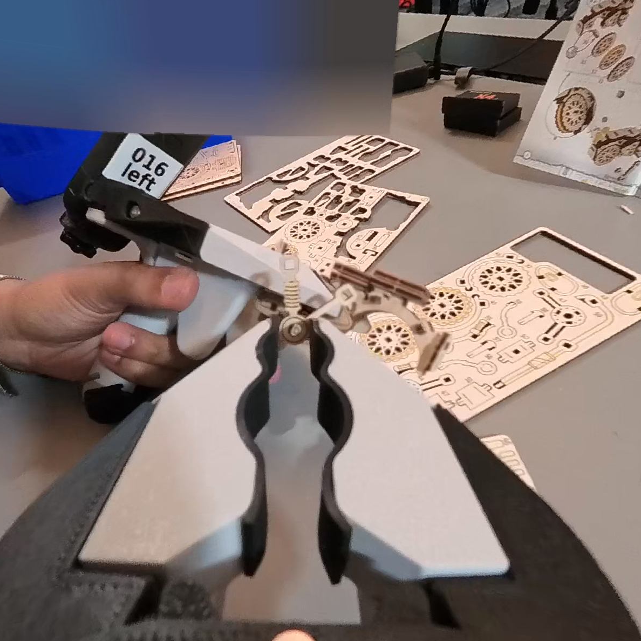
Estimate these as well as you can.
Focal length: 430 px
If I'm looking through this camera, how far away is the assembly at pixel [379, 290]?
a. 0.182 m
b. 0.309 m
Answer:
a
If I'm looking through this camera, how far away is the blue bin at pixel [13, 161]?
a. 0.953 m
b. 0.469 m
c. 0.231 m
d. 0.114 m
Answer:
b
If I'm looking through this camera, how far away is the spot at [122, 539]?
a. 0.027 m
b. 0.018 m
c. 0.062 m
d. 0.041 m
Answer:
c
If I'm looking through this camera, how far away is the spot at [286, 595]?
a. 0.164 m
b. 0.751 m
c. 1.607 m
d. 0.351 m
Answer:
a
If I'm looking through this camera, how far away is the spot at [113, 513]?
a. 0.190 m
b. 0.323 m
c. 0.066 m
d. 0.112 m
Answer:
c
